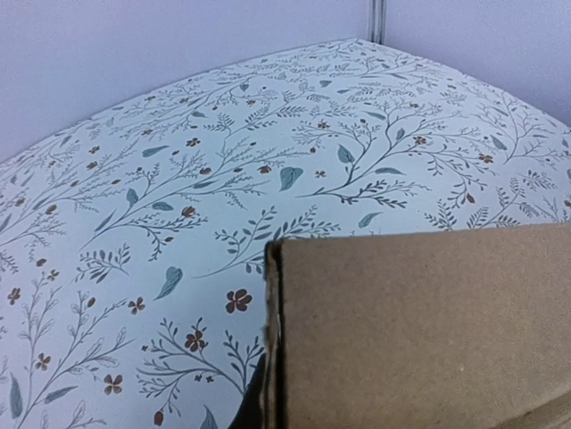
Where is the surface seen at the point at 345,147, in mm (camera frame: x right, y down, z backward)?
(61, -61, -288)

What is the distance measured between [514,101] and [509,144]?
0.18 metres

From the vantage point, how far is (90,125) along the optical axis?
1.279 ft

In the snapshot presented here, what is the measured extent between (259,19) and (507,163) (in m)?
0.48

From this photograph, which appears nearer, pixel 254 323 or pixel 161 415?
pixel 161 415

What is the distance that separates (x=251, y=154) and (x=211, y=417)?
0.23 meters

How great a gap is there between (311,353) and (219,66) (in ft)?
1.83

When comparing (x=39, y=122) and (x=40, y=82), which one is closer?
(x=40, y=82)

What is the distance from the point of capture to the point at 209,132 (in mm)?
329

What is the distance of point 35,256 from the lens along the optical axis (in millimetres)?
209

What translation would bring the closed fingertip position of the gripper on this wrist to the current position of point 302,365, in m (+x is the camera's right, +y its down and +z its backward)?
(0.003, -0.027, 0.048)

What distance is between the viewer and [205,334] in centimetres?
16.2

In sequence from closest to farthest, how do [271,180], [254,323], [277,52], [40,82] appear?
[254,323]
[271,180]
[40,82]
[277,52]

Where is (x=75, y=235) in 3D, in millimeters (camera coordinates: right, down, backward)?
(-183, 22, -225)

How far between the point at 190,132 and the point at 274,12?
349mm

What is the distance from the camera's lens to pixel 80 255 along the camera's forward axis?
0.21 meters

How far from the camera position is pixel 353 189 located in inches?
9.56

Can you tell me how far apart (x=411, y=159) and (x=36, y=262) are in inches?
14.10

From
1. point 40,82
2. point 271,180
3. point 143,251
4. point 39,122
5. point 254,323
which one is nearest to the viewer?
point 254,323

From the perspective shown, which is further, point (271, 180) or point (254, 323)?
point (271, 180)

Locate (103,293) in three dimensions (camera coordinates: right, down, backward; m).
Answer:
(-0.125, 0.058, -0.183)

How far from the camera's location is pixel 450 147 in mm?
283

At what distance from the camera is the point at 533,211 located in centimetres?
21.0

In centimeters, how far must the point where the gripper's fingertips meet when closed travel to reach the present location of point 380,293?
5.5

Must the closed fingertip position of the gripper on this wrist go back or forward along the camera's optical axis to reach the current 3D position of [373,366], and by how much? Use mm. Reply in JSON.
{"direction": "back", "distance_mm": 48}

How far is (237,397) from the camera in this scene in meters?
0.14

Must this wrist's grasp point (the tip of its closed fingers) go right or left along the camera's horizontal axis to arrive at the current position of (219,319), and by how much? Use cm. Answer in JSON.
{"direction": "left", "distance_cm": 3.7}
